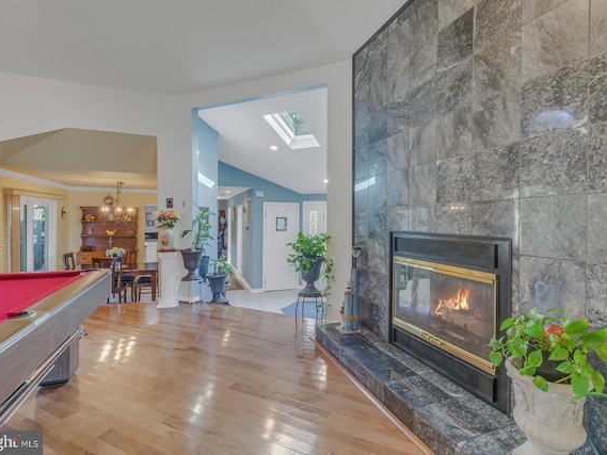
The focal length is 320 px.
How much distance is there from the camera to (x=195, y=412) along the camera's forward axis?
1.99m

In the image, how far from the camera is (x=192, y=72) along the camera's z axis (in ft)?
12.8

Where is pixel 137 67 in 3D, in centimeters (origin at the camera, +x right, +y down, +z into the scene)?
(-194, -187, 379)

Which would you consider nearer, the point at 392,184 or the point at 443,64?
the point at 443,64

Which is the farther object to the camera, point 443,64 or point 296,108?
point 296,108

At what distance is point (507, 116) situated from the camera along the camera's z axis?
5.40 feet

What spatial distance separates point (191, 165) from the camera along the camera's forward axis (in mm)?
4561

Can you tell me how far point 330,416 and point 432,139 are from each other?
1.92m

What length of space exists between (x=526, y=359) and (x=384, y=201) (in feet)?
5.55

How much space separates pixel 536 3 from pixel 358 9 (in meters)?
1.51

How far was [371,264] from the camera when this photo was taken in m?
2.95

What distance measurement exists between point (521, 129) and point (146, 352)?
10.7ft

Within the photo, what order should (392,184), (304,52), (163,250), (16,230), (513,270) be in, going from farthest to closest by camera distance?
(16,230), (163,250), (304,52), (392,184), (513,270)

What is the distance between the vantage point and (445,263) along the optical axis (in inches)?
82.5

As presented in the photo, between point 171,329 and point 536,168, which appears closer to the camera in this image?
point 536,168

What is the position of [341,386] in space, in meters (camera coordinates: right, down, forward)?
(0.28, 1.15, 2.30)

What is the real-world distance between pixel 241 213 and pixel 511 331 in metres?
8.20

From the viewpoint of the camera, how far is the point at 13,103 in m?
3.98

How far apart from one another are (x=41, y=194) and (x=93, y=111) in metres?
3.40

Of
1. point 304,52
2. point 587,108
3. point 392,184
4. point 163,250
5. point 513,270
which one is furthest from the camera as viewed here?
point 163,250

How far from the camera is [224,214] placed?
1319 cm

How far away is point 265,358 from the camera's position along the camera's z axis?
2779 mm

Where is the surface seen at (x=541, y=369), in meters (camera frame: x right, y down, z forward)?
(0.93, 0.55, 1.23)
